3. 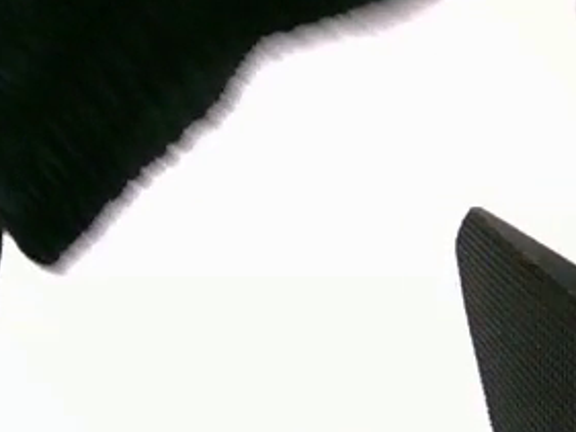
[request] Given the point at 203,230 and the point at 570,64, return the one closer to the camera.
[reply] point at 570,64
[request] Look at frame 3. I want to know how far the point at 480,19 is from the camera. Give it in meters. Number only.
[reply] 0.211
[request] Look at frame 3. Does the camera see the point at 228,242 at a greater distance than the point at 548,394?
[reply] Yes.
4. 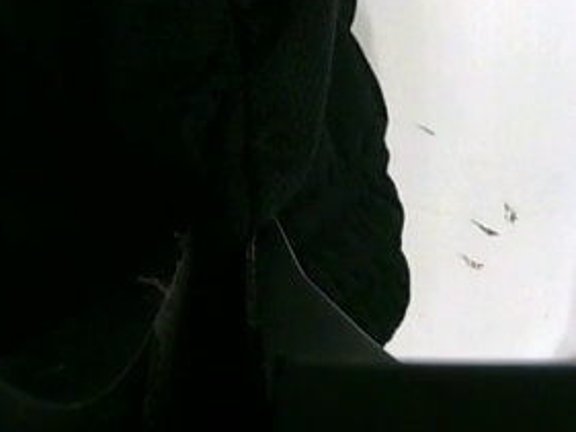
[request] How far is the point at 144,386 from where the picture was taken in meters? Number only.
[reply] 0.071
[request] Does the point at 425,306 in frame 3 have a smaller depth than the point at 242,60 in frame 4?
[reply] No.
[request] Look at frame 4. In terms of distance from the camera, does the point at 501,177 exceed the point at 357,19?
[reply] Yes.
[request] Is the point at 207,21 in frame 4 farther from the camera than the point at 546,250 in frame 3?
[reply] Yes.
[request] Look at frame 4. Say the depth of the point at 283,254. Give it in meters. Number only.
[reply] 0.118
